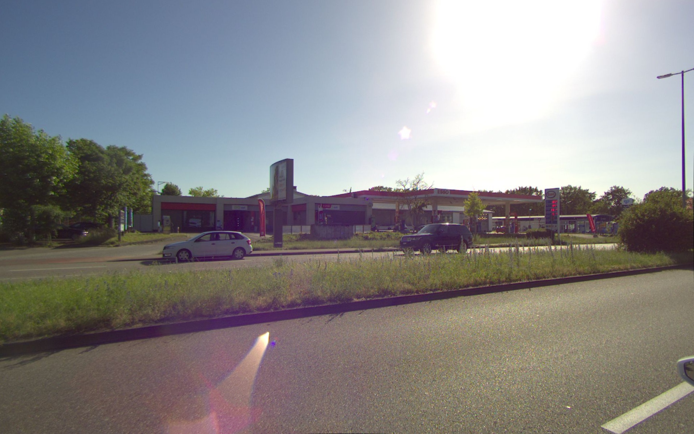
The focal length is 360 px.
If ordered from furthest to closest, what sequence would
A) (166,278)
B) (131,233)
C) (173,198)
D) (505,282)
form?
(173,198) > (131,233) > (505,282) > (166,278)

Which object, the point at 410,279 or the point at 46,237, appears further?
the point at 46,237

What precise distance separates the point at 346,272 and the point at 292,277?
1.12 meters

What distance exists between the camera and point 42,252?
1772 centimetres

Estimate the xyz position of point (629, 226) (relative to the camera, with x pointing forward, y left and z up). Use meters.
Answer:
(15.98, -12.56, -0.30)

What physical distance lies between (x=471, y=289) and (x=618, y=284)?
12.2ft

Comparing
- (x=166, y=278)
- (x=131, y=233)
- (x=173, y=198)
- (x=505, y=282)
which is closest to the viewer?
(x=166, y=278)

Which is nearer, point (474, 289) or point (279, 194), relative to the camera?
point (474, 289)

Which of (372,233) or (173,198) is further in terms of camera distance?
(173,198)

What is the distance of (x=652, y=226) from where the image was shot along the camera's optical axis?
15408 mm

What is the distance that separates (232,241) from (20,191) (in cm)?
1648

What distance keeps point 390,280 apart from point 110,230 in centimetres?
2808

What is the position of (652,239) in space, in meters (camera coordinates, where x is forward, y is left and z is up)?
(15.52, -13.23, -0.82)

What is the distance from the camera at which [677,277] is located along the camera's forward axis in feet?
31.4

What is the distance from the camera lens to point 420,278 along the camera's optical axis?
7.25 m

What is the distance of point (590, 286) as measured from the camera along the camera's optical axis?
7.92m

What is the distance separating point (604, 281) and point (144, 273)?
10.2 m

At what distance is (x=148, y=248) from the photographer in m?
21.0

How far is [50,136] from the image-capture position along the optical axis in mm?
24113

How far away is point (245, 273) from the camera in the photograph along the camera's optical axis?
7206 millimetres

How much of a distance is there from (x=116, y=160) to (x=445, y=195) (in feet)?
142

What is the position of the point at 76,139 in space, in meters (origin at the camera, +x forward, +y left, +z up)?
(40.68, 31.25, 8.86)

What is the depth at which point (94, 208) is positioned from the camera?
89.1 feet
